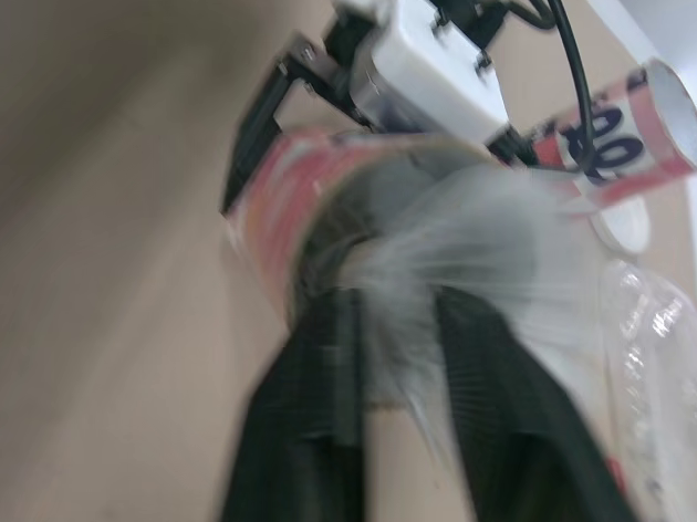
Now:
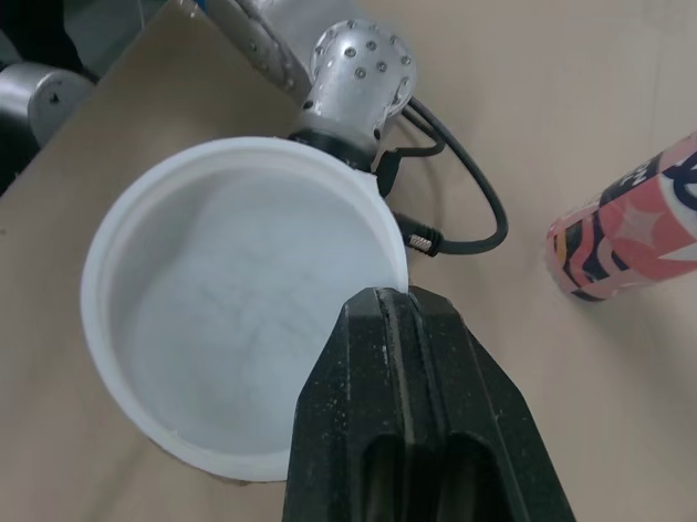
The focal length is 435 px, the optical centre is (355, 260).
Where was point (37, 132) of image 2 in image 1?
out of view
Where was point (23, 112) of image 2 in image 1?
out of view
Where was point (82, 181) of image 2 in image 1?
out of view
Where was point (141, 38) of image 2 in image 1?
out of view
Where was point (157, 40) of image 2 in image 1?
out of view
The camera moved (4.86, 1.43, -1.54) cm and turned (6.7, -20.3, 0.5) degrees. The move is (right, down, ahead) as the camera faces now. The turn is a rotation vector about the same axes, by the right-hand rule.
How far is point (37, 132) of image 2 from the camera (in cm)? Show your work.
In image 1: out of view, so can't triangulate
Depth by eye ≈ 36.0 cm
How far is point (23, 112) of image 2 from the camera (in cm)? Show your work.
In image 1: out of view, so can't triangulate
Depth by eye ≈ 35.9 cm
